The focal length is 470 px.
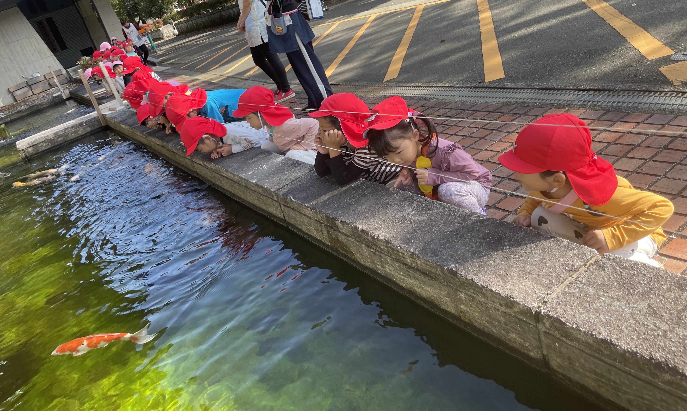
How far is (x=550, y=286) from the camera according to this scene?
1949mm

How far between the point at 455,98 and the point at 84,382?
14.4 feet

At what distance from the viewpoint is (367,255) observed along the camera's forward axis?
9.75 feet

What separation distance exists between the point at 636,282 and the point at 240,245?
9.92 ft

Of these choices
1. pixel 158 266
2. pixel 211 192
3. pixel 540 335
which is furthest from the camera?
pixel 211 192

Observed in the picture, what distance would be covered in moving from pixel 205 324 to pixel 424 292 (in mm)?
1604

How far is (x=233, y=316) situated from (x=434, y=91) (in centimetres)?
378

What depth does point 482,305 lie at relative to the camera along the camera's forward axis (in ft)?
7.18

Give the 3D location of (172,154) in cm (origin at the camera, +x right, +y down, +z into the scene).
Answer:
(-230, -69, 636)

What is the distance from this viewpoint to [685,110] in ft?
11.9

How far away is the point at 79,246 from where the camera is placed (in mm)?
5195

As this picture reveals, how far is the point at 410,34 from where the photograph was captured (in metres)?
8.72

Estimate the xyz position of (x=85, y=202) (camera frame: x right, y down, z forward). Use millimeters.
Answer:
(-3452, -36, 6336)

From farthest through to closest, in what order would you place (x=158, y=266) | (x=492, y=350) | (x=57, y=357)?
(x=158, y=266)
(x=57, y=357)
(x=492, y=350)

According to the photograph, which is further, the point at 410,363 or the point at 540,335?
the point at 410,363

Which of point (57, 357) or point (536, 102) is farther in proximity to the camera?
point (536, 102)

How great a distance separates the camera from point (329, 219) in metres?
3.14

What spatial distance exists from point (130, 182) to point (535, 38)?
5.83 m

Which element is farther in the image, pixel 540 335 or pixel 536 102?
pixel 536 102

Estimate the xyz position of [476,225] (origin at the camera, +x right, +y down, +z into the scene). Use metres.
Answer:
(0.70, 0.11, 2.49)

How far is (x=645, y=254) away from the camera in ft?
7.24

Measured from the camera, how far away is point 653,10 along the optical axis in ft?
19.8

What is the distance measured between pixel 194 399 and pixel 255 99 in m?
2.66
